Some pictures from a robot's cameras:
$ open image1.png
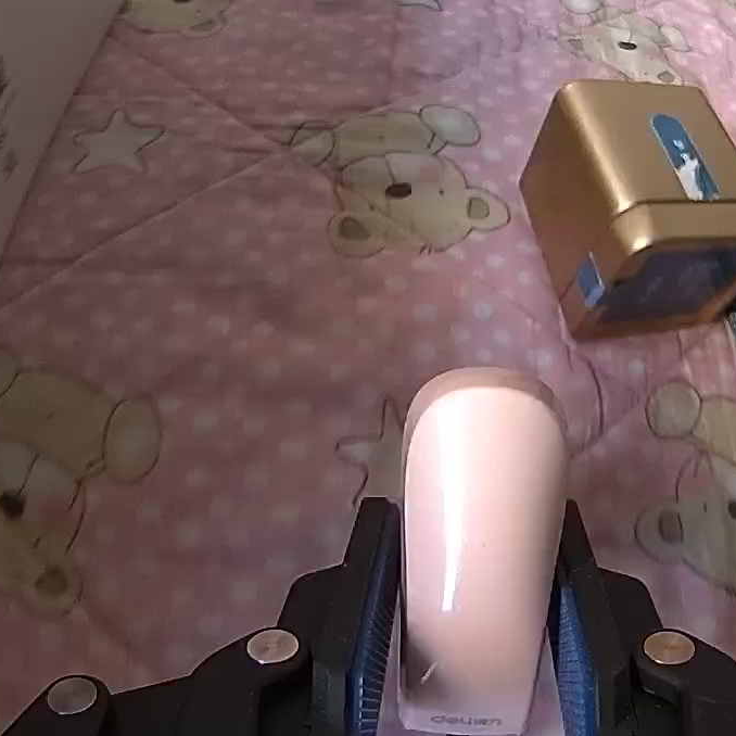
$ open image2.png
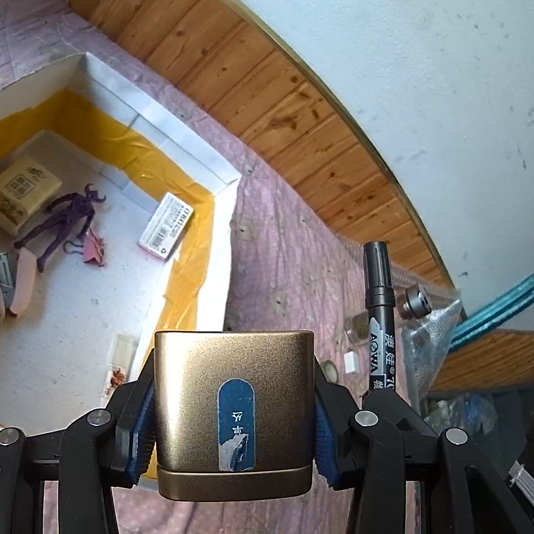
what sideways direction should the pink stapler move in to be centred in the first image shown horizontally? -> Left.
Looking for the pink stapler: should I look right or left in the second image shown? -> Left.
